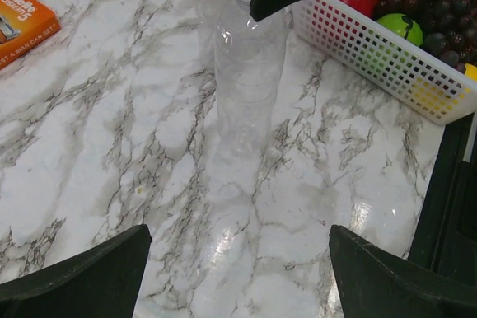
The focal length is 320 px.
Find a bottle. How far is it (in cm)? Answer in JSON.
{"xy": [250, 48], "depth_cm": 26.1}
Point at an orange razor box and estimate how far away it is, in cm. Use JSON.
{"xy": [20, 21], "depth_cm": 45.5}
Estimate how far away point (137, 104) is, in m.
0.439
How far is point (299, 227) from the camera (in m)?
0.387
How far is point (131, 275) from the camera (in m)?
0.128
